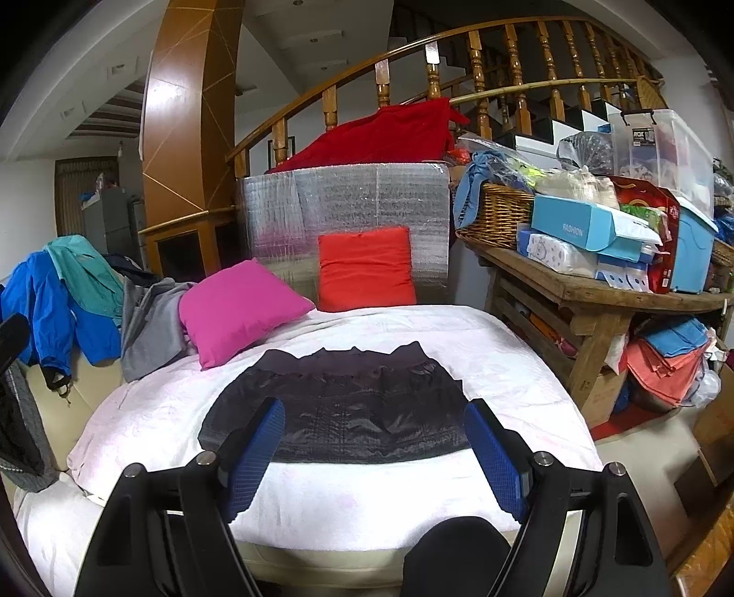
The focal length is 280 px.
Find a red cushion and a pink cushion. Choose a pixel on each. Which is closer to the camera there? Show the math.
Red cushion: at (365, 268), depth ≈ 114.5 cm
Pink cushion: at (241, 303), depth ≈ 78.3 cm
Compare the depths: 78.3 < 114.5
Closer: pink cushion
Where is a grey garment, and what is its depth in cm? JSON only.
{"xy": [154, 340], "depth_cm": 71.5}
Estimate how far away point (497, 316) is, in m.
1.316
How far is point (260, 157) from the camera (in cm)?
331.5
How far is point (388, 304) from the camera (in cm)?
109.5
